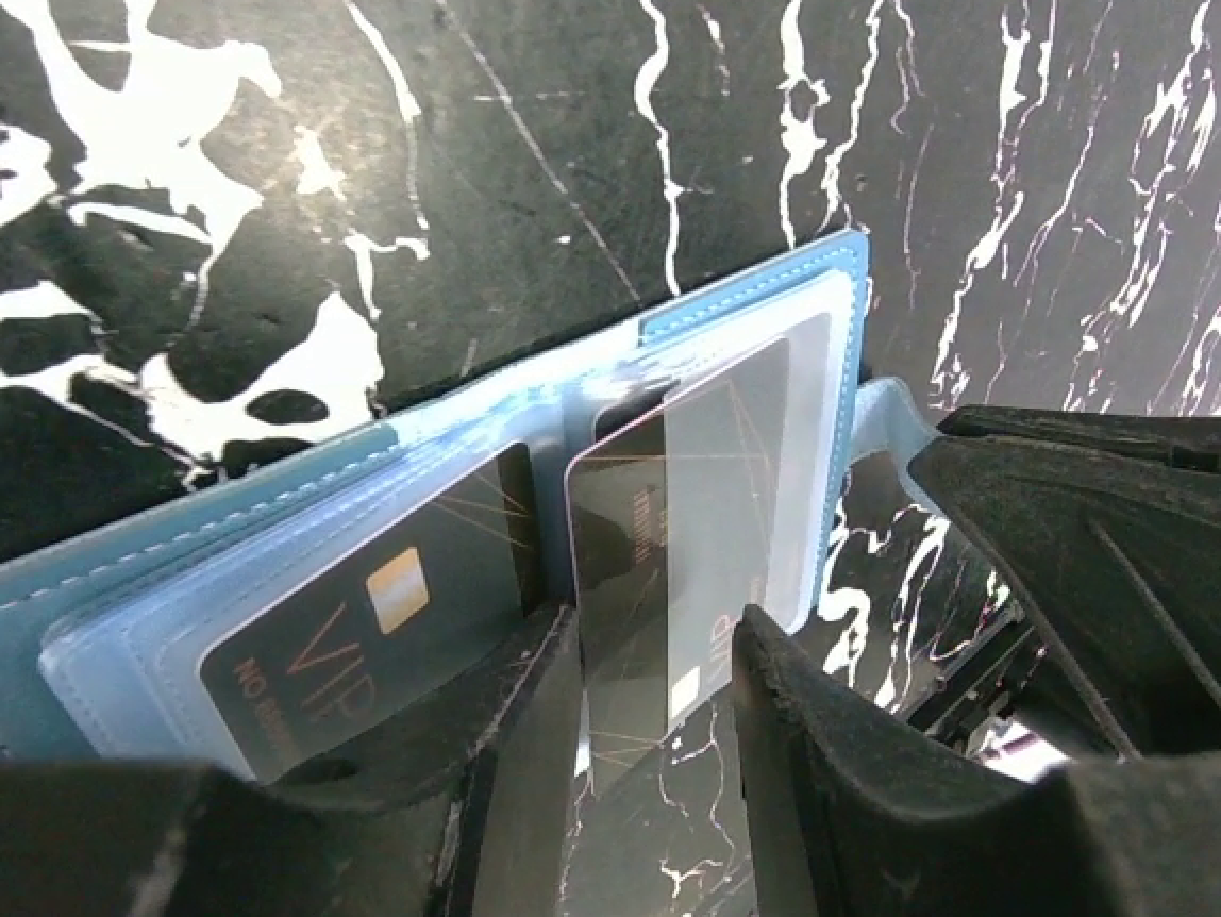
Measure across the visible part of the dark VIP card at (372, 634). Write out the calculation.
Real size ≈ 5.1 cm
Opposite edges: (232, 730), (534, 524)
Size in pixels = √((534 - 232)² + (730 - 524)²) = 366 px
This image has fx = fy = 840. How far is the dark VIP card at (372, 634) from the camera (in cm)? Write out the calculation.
Distance = focal length · real size / size in pixels = 840 · 5.1 / 366 = 11.7 cm
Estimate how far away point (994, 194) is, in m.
0.191
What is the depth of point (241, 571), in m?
0.100
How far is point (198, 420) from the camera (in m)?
0.097
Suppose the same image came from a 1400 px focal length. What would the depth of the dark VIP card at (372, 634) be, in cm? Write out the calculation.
Distance = focal length · real size / size in pixels = 1400 · 5.1 / 366 = 19.5 cm
